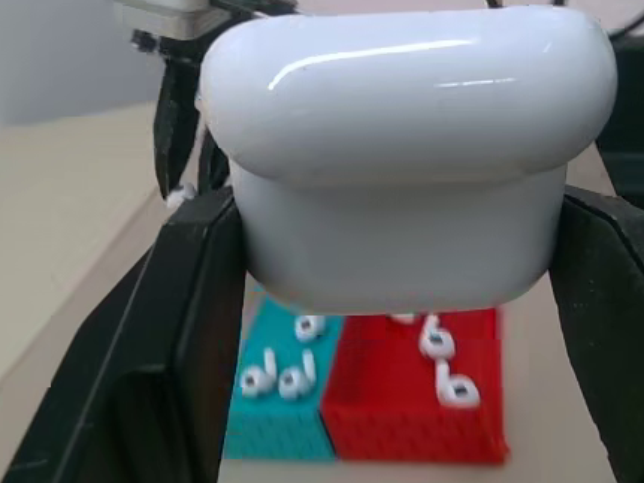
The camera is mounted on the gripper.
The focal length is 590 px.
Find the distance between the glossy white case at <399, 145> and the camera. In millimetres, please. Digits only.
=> 73
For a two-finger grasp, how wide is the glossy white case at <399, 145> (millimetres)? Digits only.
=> 47
